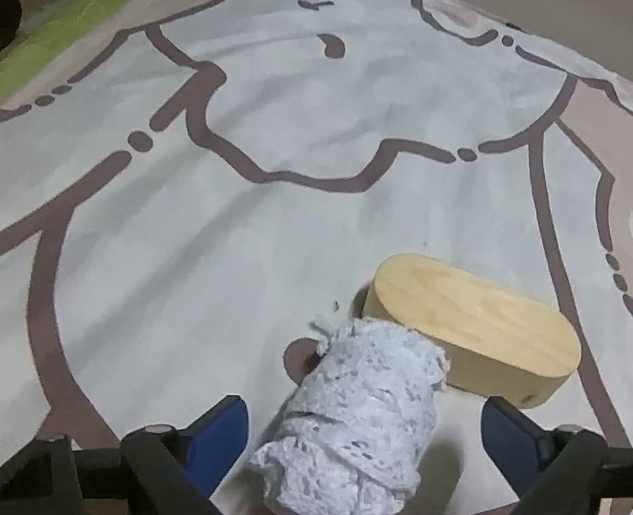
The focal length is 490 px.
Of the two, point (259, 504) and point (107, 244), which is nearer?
point (259, 504)

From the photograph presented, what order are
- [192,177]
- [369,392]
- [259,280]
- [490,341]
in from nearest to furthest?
1. [369,392]
2. [490,341]
3. [259,280]
4. [192,177]

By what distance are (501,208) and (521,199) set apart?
0.019 m

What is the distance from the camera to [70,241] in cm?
18.5

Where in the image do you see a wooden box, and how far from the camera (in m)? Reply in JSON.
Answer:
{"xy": [476, 334], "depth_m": 0.176}

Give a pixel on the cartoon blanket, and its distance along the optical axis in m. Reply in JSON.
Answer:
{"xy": [249, 87], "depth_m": 0.283}

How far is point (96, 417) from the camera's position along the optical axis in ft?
0.463

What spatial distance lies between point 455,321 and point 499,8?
0.505m

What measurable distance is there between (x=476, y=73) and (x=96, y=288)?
12.75 inches

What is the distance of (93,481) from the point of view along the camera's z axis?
85mm

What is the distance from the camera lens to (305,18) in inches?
14.18

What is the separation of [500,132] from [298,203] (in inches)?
6.59

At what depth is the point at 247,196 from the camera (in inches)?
8.85

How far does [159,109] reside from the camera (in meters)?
0.253

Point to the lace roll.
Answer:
(351, 436)

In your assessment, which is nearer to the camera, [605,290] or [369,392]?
[369,392]

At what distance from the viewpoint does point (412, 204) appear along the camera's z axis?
0.247m

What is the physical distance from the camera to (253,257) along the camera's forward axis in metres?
0.203

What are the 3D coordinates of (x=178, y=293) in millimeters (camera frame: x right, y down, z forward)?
(-53, 13, 182)

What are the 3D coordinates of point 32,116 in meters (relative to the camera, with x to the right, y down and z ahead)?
(-0.159, -0.080, 0.233)
